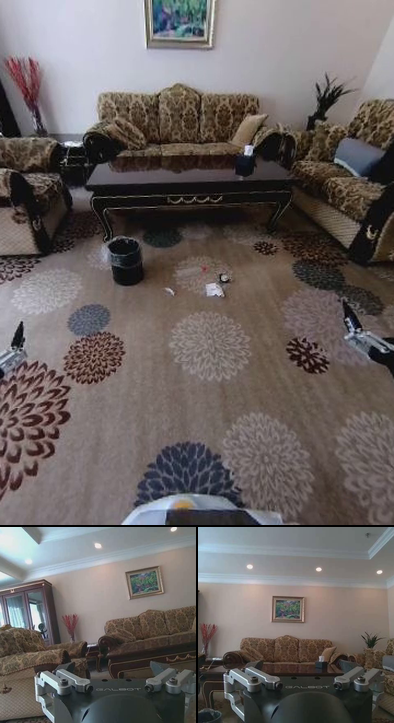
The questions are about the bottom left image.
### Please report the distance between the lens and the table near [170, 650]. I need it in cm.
approx. 161cm

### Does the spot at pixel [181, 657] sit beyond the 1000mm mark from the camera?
yes

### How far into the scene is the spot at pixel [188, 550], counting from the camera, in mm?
approx. 3515mm

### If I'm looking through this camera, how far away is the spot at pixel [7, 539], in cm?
approx. 268cm

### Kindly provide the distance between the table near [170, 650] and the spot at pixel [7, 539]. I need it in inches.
approx. 115in

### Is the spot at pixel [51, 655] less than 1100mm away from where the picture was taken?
no

